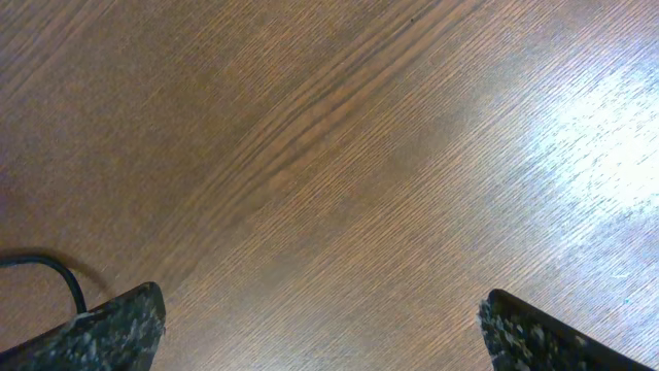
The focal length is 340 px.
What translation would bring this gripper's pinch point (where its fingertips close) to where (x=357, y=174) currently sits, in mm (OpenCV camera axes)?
(20, -42, 143)

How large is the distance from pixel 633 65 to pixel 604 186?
8.5 centimetres

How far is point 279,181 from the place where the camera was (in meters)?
0.239

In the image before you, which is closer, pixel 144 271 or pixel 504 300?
pixel 504 300

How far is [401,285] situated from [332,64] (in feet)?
0.545

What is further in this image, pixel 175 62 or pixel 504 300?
pixel 175 62

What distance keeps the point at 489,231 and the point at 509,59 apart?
0.121m

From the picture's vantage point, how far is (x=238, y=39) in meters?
0.231

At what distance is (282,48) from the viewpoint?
0.231m

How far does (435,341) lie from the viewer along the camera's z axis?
0.817ft

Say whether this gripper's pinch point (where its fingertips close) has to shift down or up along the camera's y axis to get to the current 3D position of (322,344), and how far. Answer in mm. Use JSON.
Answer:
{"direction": "down", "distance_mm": 85}

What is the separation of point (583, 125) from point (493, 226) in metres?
0.094

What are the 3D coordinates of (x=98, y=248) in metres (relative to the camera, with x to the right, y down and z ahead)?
(-0.172, 0.046, 0.246)

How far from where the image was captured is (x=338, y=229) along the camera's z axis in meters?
0.242

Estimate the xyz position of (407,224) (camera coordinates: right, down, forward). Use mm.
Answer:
(55, 27, 241)

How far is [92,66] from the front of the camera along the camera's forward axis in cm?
23.4

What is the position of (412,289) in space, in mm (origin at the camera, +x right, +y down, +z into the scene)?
(60, 76, 245)

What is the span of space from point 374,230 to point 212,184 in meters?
0.121

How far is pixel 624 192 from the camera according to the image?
23.7cm

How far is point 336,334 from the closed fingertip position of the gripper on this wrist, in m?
0.172

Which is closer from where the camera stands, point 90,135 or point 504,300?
point 504,300

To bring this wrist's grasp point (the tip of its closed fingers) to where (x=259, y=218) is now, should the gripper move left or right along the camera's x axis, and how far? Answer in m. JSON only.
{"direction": "left", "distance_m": 0.050}

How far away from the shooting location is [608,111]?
23.2cm

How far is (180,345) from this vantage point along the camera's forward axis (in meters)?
0.252

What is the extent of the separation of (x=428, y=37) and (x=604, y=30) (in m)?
0.121
